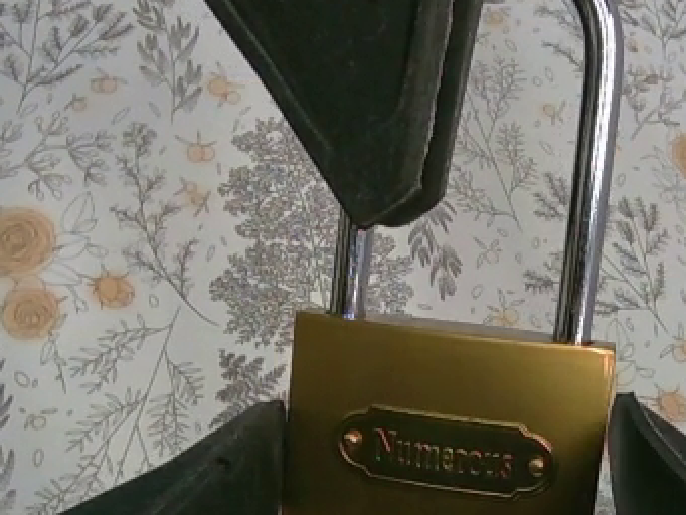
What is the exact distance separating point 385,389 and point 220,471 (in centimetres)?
3.4

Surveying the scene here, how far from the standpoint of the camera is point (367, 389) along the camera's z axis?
13.6cm

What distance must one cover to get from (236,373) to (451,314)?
117 mm

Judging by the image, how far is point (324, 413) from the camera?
13.8cm

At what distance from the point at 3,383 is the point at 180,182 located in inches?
5.38

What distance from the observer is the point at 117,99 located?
0.474m

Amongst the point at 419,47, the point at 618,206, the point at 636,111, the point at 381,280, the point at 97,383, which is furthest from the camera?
the point at 636,111

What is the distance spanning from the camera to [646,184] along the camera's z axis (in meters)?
0.478

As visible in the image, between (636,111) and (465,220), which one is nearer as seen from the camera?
(465,220)

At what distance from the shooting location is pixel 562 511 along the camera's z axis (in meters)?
0.125

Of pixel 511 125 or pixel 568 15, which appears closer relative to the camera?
pixel 511 125

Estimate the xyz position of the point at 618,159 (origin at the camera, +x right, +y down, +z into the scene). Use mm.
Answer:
(173, -62, 485)

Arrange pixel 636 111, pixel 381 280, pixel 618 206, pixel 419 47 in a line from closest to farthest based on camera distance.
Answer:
pixel 419 47 < pixel 381 280 < pixel 618 206 < pixel 636 111

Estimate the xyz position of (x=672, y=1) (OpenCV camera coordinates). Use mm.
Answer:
(237, -185, 554)

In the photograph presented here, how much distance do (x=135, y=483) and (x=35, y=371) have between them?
0.317 metres

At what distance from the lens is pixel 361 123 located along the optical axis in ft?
0.430

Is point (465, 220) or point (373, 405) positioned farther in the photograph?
point (465, 220)

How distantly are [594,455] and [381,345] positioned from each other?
0.132ft

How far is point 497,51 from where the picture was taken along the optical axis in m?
0.517

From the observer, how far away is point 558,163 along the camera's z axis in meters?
0.480

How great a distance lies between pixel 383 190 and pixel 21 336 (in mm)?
322

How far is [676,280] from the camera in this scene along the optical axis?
1.471ft

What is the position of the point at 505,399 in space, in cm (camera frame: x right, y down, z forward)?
(2.7, 2.3, 12.7)
